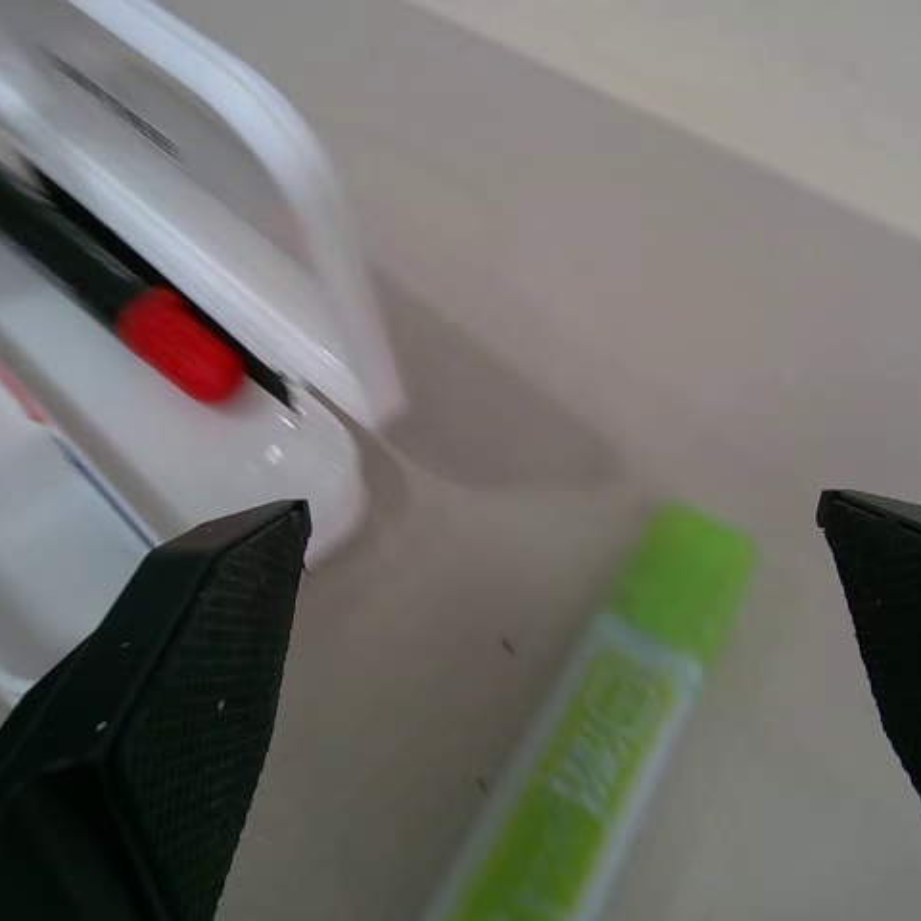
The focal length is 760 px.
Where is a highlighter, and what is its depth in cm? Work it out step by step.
Location: (613, 778)
Edges: (546, 706), (661, 772)
Size in the image = √((661 − 546)² + (772 − 706)²) = 133 px
True size ≈ 2.7 cm
Distance = focal length × true size / size in the image = 760 × 2.7 / 133 = 15.4 cm
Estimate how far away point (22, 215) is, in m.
0.228
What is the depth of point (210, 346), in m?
0.205
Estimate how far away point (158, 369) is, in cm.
20.6
